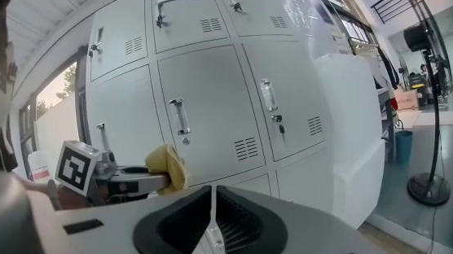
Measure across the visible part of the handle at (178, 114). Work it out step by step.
Physical size: about 11.2 cm
Edges: (175, 98), (183, 134)
Apparent size = sqrt((183 - 175)^2 + (134 - 98)^2) = 37 px
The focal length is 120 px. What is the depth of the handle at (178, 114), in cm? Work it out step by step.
Distance from the camera = focal length * physical size / apparent size = 120 * 11.2 / 37 = 36.3 cm
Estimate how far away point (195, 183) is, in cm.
36.3
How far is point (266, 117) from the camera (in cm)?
37.8
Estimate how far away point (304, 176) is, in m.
0.39
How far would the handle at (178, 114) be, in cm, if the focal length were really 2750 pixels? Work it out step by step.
Distance from the camera = focal length * physical size / apparent size = 2750 * 11.2 / 37 = 832.4 cm
